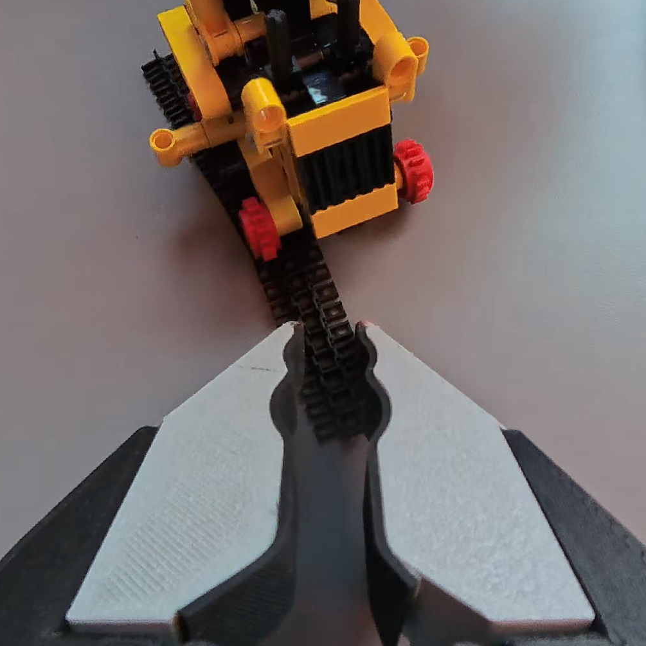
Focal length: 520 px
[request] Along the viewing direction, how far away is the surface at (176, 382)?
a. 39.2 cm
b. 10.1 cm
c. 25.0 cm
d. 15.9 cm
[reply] d
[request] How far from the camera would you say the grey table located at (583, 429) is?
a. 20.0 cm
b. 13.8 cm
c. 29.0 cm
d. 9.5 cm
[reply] b
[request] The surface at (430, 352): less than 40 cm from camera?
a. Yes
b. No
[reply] a
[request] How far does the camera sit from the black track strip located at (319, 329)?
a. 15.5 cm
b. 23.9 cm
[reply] a
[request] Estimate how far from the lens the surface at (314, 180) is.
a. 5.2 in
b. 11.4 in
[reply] a
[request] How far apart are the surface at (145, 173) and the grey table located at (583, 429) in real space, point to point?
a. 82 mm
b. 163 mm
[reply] b
